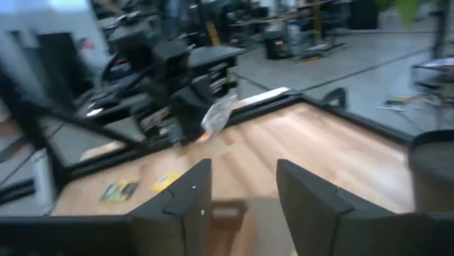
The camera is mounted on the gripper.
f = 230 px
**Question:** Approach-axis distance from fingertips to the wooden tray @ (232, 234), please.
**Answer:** 17.0 cm.

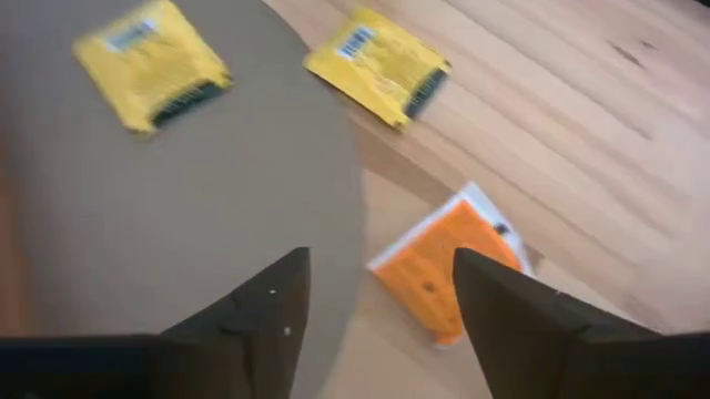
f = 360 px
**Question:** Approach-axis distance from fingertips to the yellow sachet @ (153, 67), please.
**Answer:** 12.9 cm.

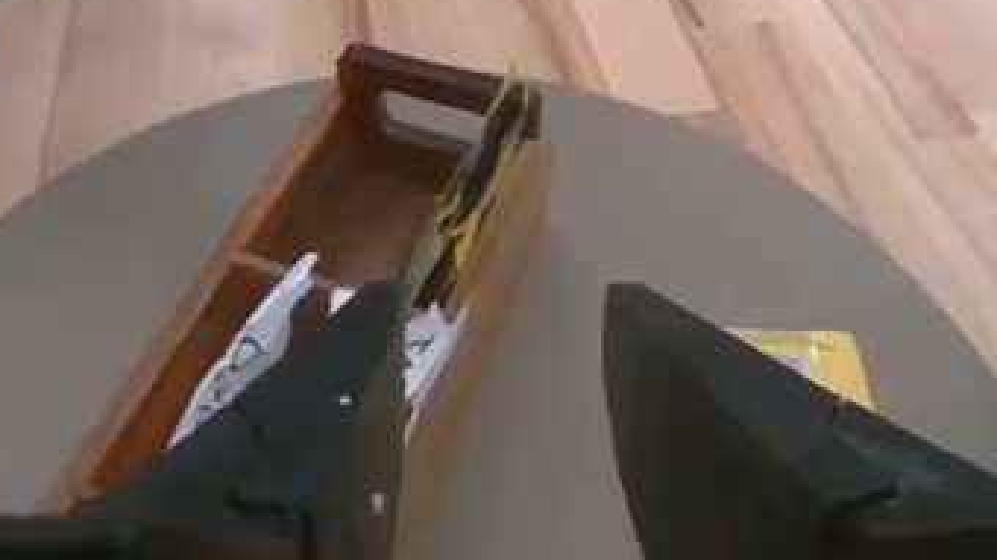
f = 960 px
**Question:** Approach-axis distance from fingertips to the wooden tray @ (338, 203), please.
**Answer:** 20.0 cm.

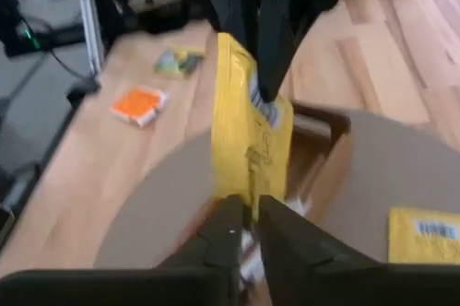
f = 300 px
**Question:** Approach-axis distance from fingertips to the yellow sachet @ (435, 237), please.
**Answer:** 9.9 cm.

